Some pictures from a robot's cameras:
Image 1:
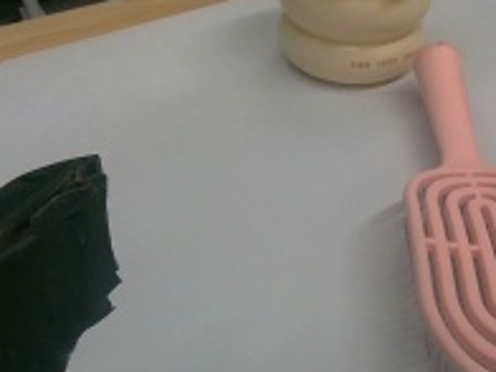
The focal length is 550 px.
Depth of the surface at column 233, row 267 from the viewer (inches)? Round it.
10 in
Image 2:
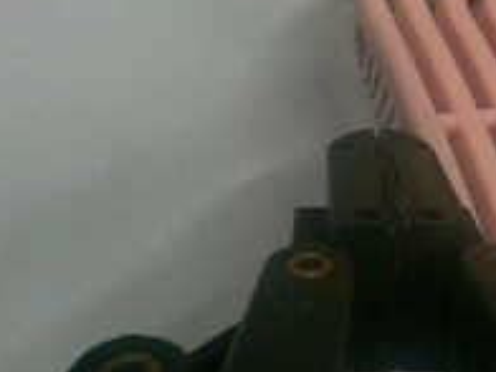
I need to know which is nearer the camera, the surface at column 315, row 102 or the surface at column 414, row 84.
the surface at column 414, row 84
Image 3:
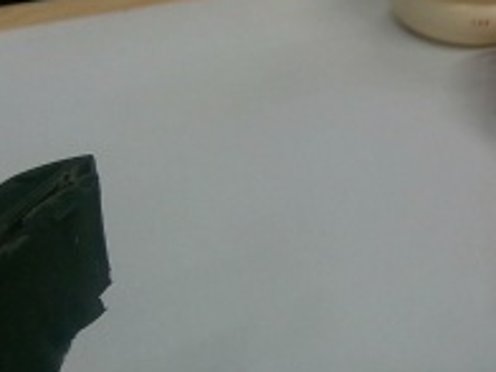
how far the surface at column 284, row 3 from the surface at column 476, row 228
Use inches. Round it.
10 in
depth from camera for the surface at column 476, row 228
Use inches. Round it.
9 in
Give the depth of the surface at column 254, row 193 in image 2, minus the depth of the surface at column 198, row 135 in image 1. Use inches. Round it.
-8 in
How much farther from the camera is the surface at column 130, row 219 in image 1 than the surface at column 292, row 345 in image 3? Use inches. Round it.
4 in
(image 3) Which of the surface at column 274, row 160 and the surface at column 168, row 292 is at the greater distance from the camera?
the surface at column 274, row 160
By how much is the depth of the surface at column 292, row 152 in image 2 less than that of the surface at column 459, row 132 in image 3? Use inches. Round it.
6 in
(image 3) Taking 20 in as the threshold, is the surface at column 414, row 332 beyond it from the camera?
no
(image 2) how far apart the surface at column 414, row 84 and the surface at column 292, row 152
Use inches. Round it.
2 in
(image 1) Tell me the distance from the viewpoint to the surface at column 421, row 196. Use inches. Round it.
10 in
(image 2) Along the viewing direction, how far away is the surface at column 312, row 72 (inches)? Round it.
6 in
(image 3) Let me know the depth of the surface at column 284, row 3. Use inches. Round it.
16 in
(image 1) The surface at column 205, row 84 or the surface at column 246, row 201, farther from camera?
the surface at column 205, row 84
